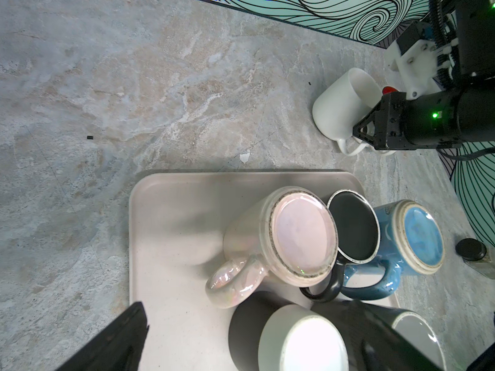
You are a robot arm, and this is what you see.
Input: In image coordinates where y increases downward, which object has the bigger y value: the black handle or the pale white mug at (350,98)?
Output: The black handle.
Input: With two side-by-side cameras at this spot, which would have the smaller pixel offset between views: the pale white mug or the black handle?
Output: The pale white mug.
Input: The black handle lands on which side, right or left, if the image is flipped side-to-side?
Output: Left.
